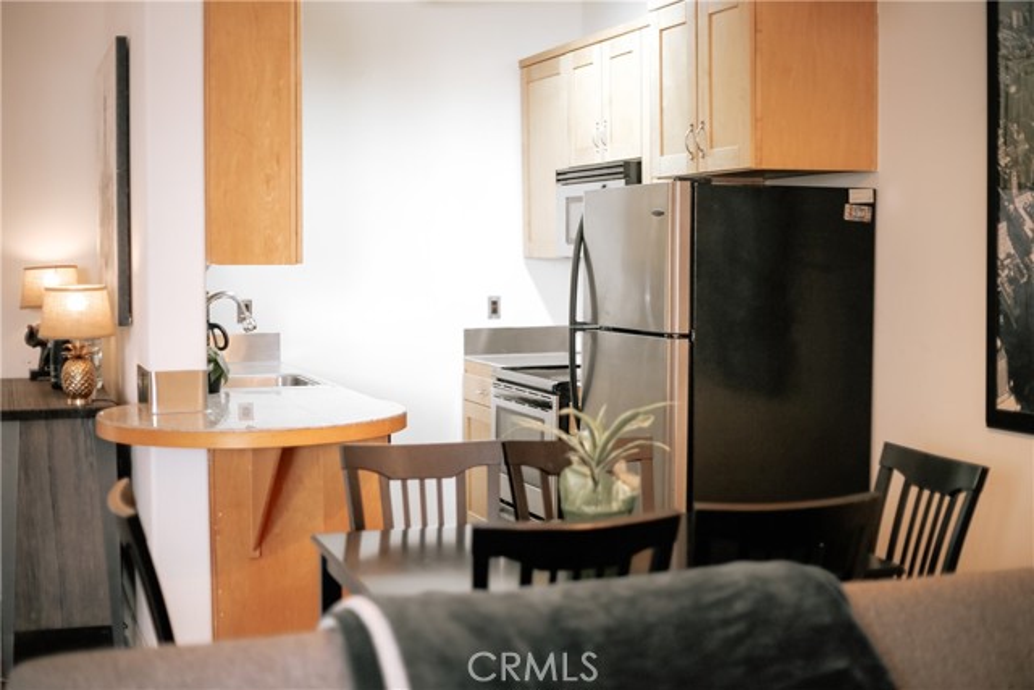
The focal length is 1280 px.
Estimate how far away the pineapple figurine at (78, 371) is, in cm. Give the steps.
Opposite edges: (79, 340), (79, 403)
Actual size ~ 22.0 cm
Size in pixels = 403 - 340 = 63 px
Distance from the camera = focal length * actual size / size in pixels = 1280 * 22.0 / 63 = 447.0 cm
